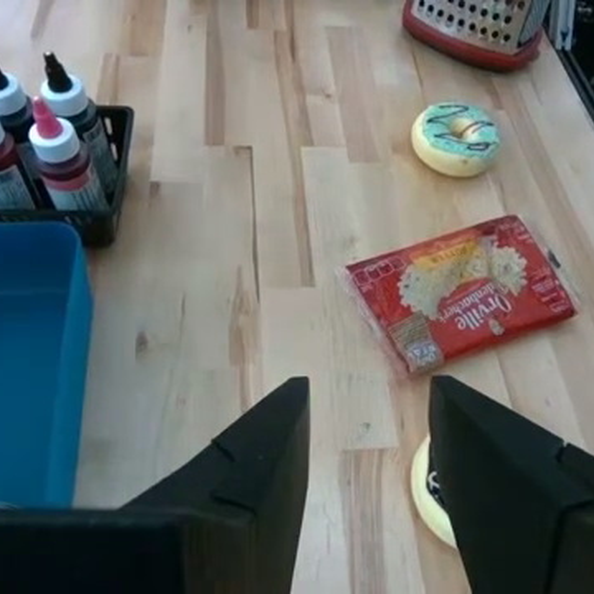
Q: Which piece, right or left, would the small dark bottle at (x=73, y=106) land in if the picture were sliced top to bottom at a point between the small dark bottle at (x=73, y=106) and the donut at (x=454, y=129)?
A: left
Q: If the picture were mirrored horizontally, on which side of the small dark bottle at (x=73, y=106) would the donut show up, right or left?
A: left
